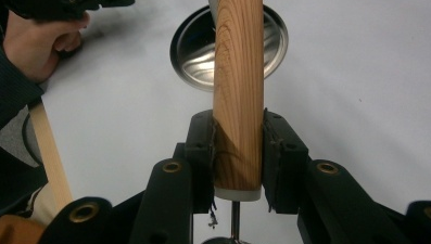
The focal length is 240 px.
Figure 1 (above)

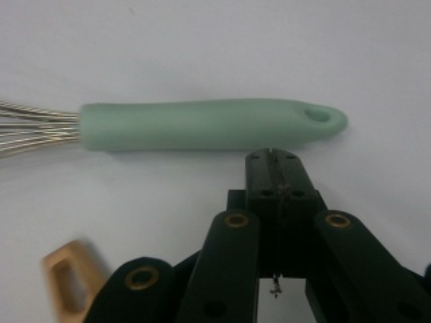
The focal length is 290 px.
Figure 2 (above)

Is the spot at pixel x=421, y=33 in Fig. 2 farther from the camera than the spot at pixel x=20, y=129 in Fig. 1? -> No.
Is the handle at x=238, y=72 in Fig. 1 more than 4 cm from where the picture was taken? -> Yes.
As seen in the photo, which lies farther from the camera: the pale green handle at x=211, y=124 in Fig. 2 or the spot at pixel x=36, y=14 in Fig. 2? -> spot at pixel x=36, y=14 in Fig. 2
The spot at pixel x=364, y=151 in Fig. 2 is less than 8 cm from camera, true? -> No.
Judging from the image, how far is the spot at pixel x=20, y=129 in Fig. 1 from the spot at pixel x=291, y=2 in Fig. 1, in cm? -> 141.4
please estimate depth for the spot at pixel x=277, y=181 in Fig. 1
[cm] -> 7.9
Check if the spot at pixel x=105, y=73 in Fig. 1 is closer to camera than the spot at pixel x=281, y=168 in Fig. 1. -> No.
